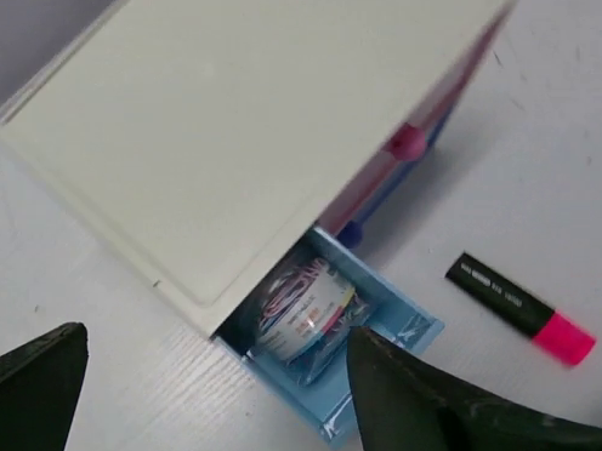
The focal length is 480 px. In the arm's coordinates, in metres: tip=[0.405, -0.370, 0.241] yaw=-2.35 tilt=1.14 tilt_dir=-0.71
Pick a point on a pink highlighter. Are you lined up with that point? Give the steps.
Pink highlighter: pixel (549, 329)
Where the gripper would land if lowered straight down: (248, 359)
Gap right in the picture ~ 0.196 m
Gap up in the picture ~ 0.029 m
Picture right, in the arm's axes = (cos(yaw), sin(yaw)) = (cos(-2.35), sin(-2.35)) = (-0.703, -0.711)
Picture up, in the arm's axes = (-sin(yaw), cos(yaw)) = (0.711, -0.703)
Move = gap right * picture right + gap up * picture up = 0.196 * (-0.703, -0.711) + 0.029 * (0.711, -0.703) = (-0.117, -0.160) m
Target = tip + move = (0.405, -0.370) + (-0.117, -0.160) = (0.288, -0.530) m
Distance to move = sqrt((-0.117)**2 + (-0.160)**2) = 0.198 m
Lined up (within 0.02 m)? 0.198 >= 0.02, so no
